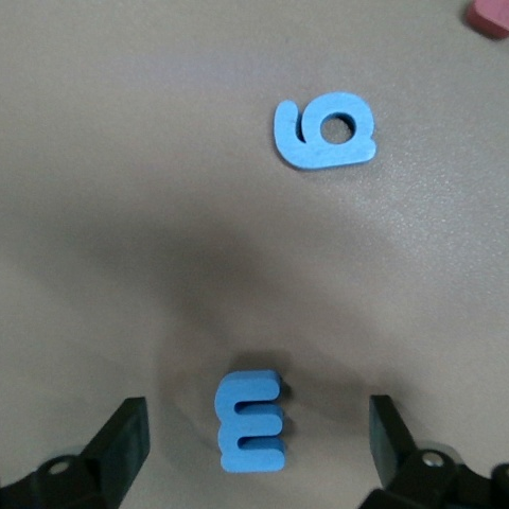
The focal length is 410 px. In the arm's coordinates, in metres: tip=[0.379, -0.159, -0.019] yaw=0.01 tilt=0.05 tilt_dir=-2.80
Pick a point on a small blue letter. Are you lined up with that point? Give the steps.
Small blue letter: pixel (311, 153)
Spot straight below the gripper: (259, 405)
Gap right in the image ≈ 0.021 m
Gap up in the image ≈ 0.097 m
Image right, in the arm's axes = (cos(yaw), sin(yaw)) = (cos(0.01), sin(0.01)) = (1.000, 0.010)
Image up, in the arm's axes = (-sin(yaw), cos(yaw)) = (-0.010, 1.000)
Move = gap right * image right + gap up * image up = 0.021 * (1.000, 0.010) + 0.097 * (-0.010, 1.000) = (0.020, 0.097) m
Target = tip + move = (0.379, -0.159) + (0.020, 0.097) = (0.399, -0.062) m
Length of the move = sqrt(0.020^2 + 0.097^2) = 0.099 m
Lined up (within 0.02 m)? 0.099 >= 0.02, so no
